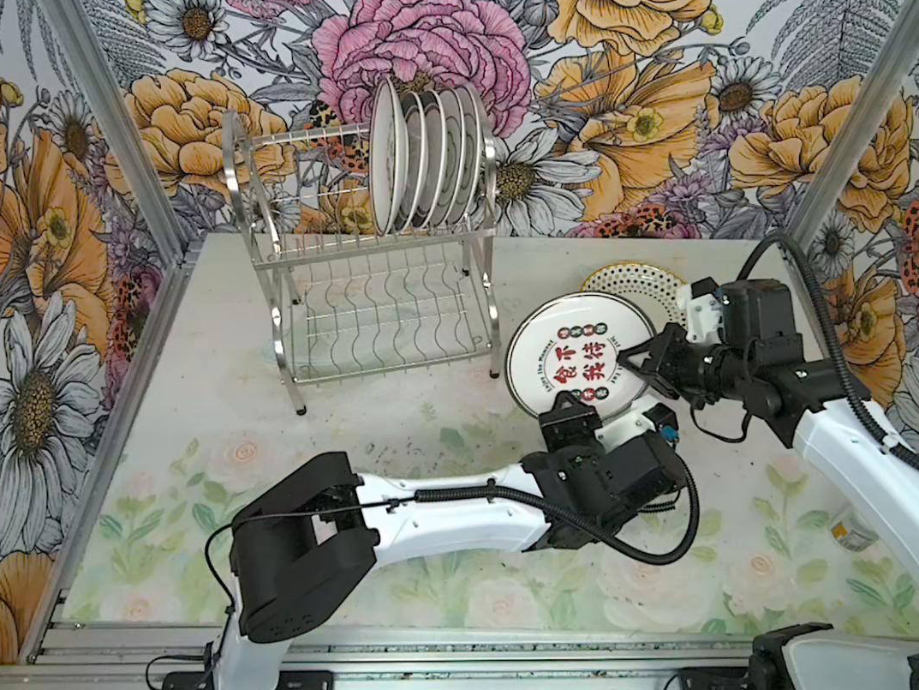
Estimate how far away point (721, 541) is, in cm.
88.1
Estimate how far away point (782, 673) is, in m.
0.662
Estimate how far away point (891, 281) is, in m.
1.015
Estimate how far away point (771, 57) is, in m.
0.994
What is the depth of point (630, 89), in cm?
103.9
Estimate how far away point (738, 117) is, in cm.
107.4
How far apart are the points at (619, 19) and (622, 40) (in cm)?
3.3
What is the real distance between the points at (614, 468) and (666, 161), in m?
0.699
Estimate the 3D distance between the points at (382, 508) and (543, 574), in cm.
44.7
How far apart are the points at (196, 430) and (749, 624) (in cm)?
81.2
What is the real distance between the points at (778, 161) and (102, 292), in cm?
115.8
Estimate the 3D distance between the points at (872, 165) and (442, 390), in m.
0.787
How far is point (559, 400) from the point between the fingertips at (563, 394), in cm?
2.0
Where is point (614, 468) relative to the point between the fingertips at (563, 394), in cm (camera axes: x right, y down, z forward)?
1.6, 4.2, -20.4
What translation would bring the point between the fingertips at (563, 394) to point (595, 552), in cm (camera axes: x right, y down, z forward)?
5.1, 21.9, 5.1
